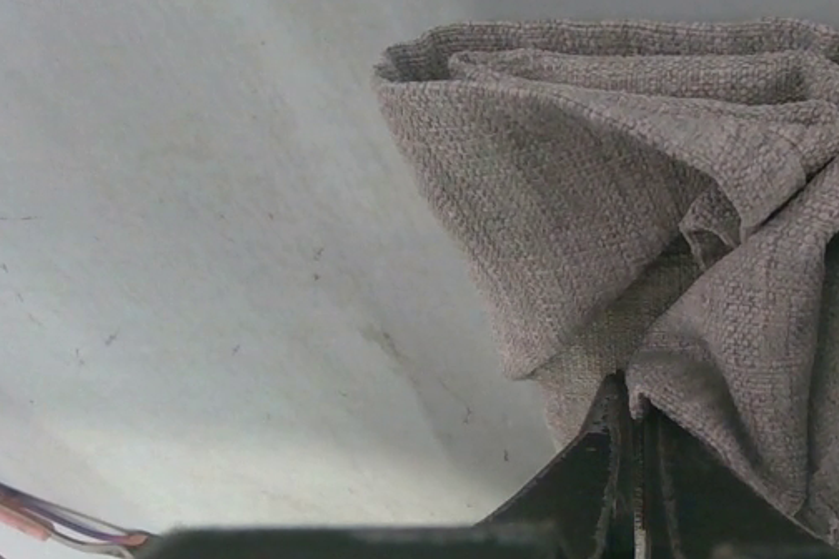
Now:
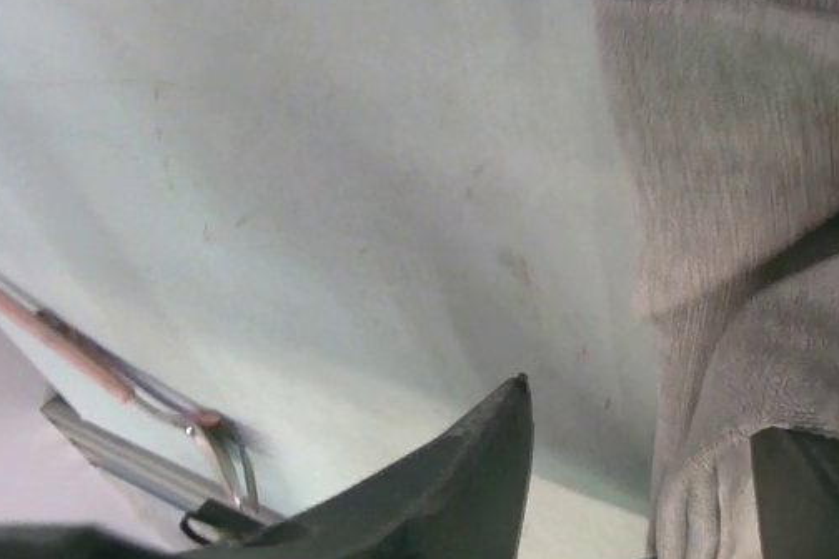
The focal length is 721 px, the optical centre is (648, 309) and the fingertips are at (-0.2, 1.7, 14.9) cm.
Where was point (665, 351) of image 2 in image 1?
[552, 406]
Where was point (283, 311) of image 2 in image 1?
[178, 421]
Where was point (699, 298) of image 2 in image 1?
[564, 350]
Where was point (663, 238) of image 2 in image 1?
[510, 304]
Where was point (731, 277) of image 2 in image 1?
[586, 324]
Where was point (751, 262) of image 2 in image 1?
[600, 306]
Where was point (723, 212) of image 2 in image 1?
[560, 268]
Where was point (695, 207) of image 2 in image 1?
[531, 268]
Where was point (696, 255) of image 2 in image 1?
[545, 314]
